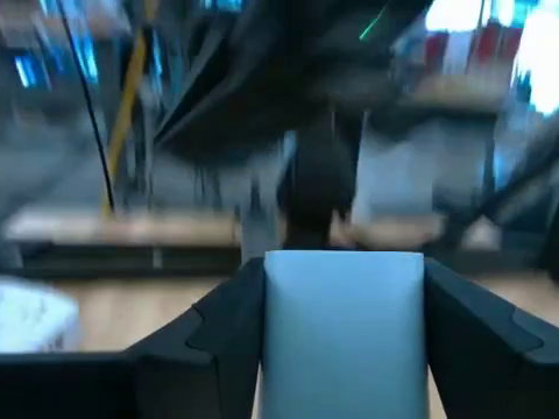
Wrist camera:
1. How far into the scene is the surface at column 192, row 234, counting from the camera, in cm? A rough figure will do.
~54 centimetres
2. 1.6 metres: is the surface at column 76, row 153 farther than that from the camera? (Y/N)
Y
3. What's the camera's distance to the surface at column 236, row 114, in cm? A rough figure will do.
~21 centimetres
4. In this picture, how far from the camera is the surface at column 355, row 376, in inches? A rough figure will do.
~3 inches
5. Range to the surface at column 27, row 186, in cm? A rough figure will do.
~246 centimetres
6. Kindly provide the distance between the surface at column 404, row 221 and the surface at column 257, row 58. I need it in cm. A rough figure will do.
~47 centimetres
